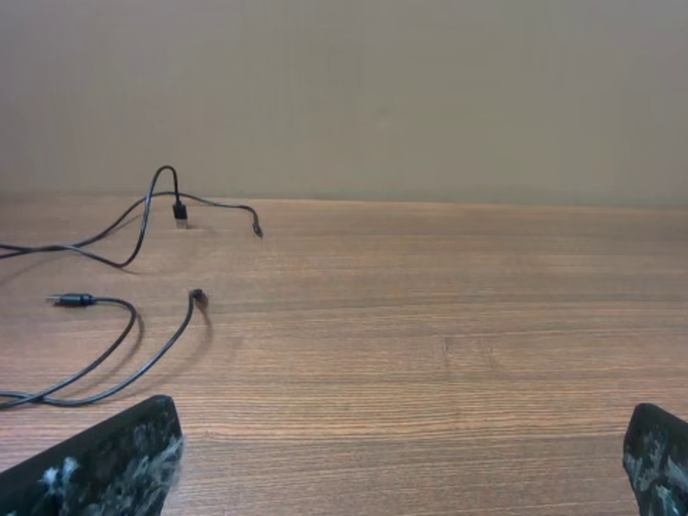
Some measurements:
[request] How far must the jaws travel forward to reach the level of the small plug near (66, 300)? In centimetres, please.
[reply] 26.6 centimetres
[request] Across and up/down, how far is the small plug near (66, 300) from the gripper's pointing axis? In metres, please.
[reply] 0.292 metres left, then 0.132 metres down
